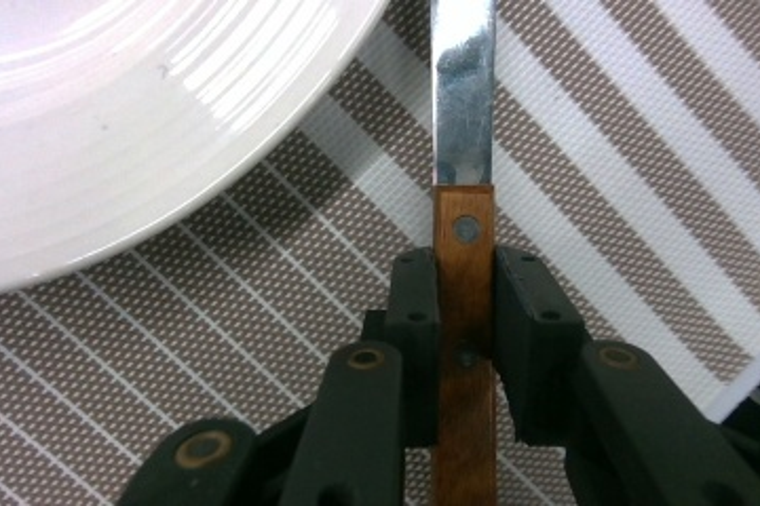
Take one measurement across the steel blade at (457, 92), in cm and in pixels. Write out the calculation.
Real span ≈ 1.2 cm
Edges: (433, 92), (492, 92)
Apparent span = 492 − 433 = 59 px
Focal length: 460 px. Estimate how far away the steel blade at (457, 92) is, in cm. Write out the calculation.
Distance = focal length × real span ÷ apparent span = 460 × 1.2 ÷ 59 = 9.4 cm
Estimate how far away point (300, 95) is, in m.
0.084
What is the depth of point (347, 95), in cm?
11.6
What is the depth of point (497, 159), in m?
0.122
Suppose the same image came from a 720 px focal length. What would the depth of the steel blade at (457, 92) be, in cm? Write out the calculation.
Distance = focal length × real span ÷ apparent span = 720 × 1.2 ÷ 59 = 14.6 cm
